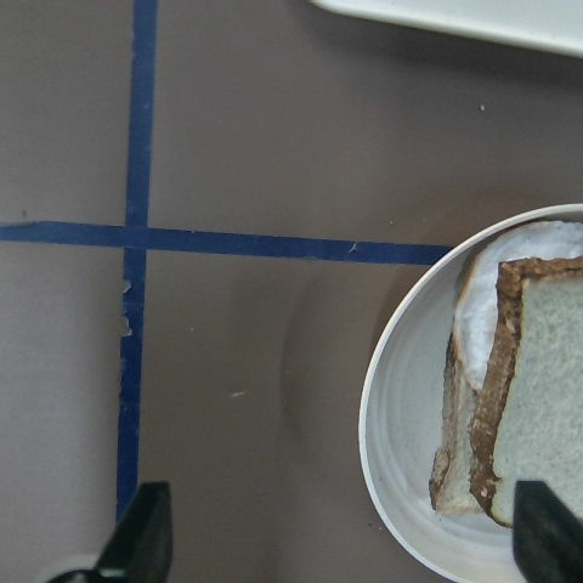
Input: To set a cup down right next to the bread located at (577, 407), which side of the image should it go on, right or left?
Output: Right
Input: If a vertical line through the gripper splits the frame and I delete the piece lacking the bread located at (577, 407), is it the left or right piece that gets deleted?
Output: Left
Input: To spot the plate located at (400, 428) near the beginning of an edge-to-edge sweep of the photo, should the sweep begin at the left or right edge?
Output: Right
Input: If the image were rotated a full 360 degrees, which side would the plate located at (400, 428) be on, right or left?
Output: Right
